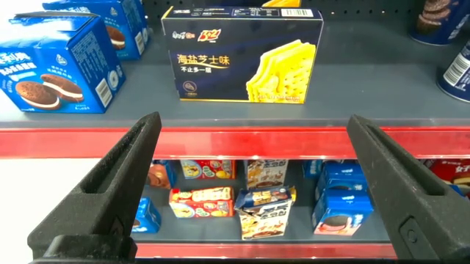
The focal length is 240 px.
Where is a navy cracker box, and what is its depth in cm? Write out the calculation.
Location: (244, 48)
Opposite edges: (169, 52), (315, 56)
Span in the image = sqrt((315 - 169)**2 + (56 - 52)**2) = 146 px
Real span ~ 16.3 cm
Distance = focal length * real span / span in the image = 240 * 16.3 / 146 = 26.8 cm
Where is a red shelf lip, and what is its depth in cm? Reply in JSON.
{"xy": [225, 142], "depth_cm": 29.9}
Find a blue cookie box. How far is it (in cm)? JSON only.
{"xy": [147, 215], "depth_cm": 57.5}
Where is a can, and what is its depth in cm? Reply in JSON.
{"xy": [443, 17], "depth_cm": 38.2}
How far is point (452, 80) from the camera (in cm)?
31.4
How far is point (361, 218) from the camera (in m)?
0.537
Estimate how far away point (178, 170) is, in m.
0.728
